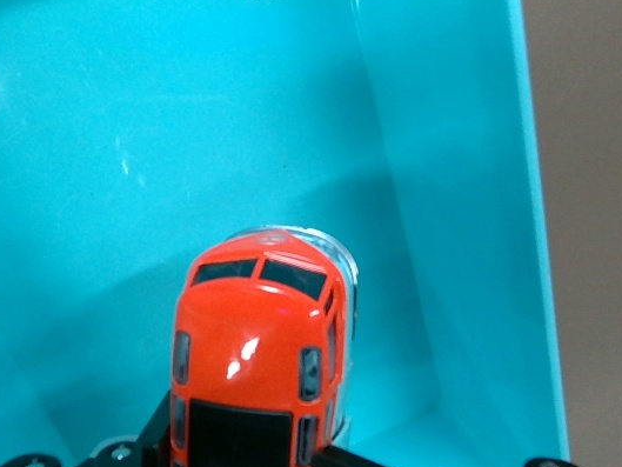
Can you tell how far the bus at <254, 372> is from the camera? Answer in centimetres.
11.1

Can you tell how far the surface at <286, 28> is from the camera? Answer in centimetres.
21.8

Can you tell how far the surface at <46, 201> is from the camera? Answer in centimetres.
20.7

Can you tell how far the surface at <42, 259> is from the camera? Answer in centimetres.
21.2

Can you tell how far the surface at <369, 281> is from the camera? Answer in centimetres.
26.3

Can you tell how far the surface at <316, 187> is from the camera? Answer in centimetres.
24.1

